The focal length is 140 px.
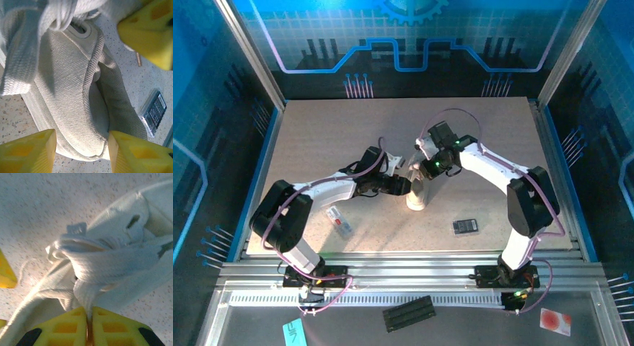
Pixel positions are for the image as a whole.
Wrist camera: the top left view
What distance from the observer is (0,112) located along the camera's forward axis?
12.6 cm

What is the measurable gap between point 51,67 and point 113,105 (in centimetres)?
5.6

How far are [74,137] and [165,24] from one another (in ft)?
0.296

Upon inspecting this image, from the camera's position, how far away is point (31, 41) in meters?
0.069

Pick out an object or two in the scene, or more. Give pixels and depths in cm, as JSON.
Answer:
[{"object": "shoe", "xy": [69, 93], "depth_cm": 9.3}]

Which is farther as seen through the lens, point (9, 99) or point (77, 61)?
point (9, 99)

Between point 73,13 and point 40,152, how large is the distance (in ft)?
0.226

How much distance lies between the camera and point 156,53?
8.1cm

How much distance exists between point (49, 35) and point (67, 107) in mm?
50

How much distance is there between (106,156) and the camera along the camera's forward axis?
10.4 centimetres

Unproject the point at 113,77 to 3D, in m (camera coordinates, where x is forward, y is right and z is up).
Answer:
(0.109, 0.021, 0.007)

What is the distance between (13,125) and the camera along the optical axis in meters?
0.132

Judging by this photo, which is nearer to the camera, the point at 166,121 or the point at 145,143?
the point at 145,143

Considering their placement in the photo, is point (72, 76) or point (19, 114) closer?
point (72, 76)

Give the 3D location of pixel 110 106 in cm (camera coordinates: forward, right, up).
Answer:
(11.4, 2.0, -1.6)

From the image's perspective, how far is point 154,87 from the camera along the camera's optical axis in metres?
0.308

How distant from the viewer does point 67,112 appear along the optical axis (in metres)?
0.099

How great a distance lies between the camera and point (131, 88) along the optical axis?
256mm
